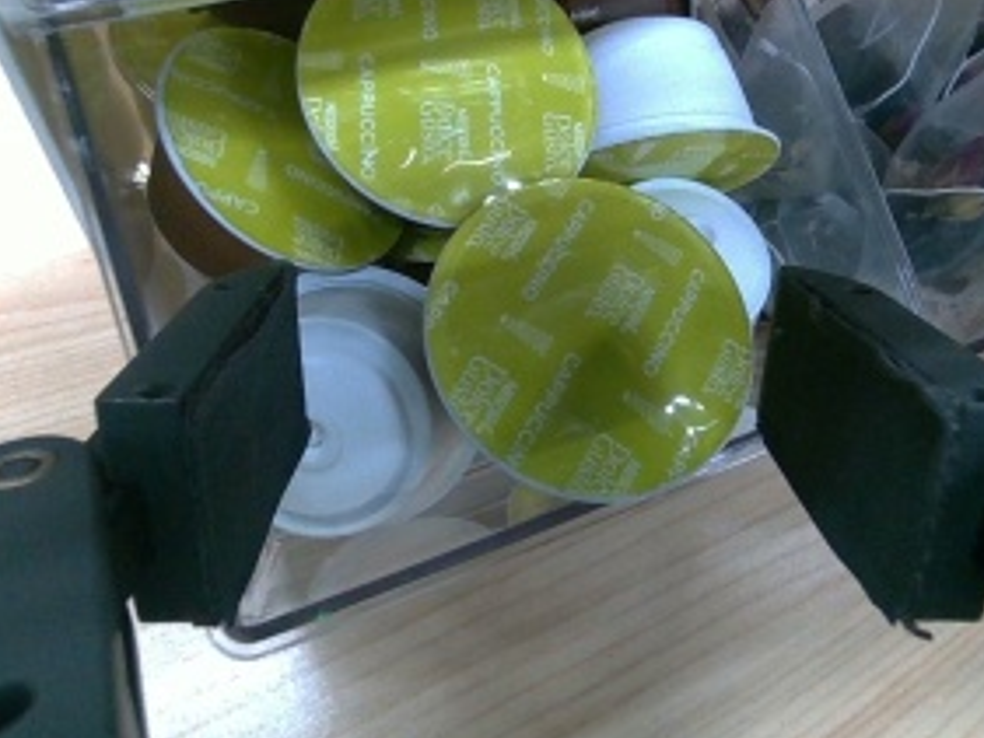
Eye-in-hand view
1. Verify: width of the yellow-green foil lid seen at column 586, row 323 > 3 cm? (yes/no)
yes
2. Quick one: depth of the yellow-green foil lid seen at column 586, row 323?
118 mm from the camera.
